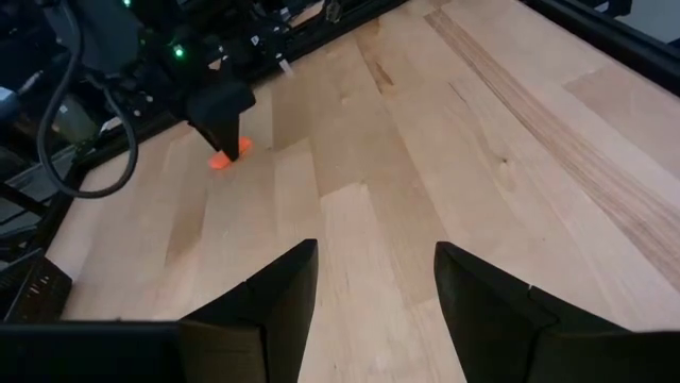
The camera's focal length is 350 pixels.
Which is nearer in depth, the point at (80, 89) or the point at (372, 278)? Return JSON.
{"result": "point at (372, 278)"}

What's the distance to the point at (526, 276) from the camera position? Report lengths in millimeters. Return JSON.
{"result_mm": 216}

What distance separates the point at (503, 226) from the camera? Report lengths in millimeters. Return JSON.
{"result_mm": 241}

How long would a straight line from the point at (258, 185) to the point at (503, 226) be? Report lengths in millimeters. Return JSON.
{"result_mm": 256}

How far are the point at (526, 276) and the point at (407, 52) from each other? Report lengths in millimeters. Return JSON.
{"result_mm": 313}

